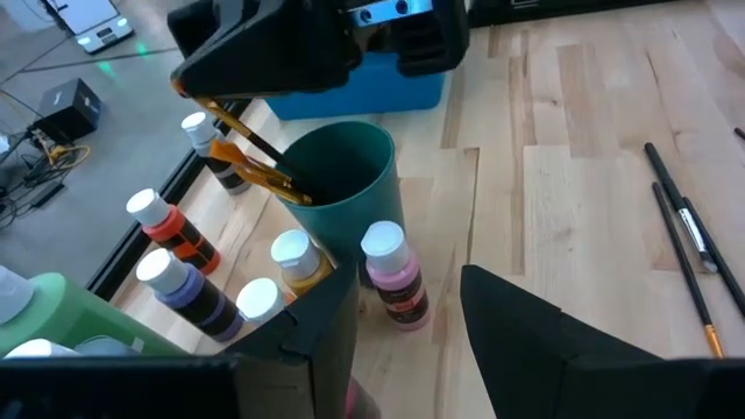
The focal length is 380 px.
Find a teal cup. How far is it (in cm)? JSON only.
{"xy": [342, 155], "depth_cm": 29.4}
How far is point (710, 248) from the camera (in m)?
0.272
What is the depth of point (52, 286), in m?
0.216
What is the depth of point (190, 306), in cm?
28.2
